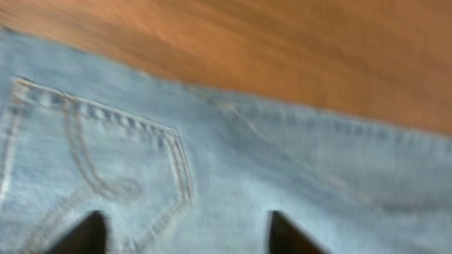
TCP to the denim along tool axis ... 5.9 inches
